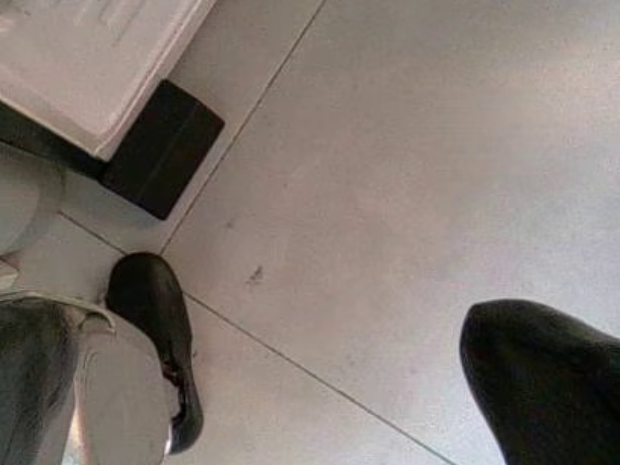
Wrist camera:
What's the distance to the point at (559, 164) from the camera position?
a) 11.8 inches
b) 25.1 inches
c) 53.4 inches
b) 25.1 inches
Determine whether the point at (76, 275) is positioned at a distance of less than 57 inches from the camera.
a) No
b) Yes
b) Yes
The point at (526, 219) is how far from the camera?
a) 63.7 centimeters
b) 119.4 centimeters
a) 63.7 centimeters
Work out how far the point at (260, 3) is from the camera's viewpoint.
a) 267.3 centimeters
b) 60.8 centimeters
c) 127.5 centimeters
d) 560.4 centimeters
b) 60.8 centimeters
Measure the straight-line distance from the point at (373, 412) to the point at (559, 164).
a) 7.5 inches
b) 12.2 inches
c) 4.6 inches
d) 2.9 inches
b) 12.2 inches
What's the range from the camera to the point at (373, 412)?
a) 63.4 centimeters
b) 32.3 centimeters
a) 63.4 centimeters
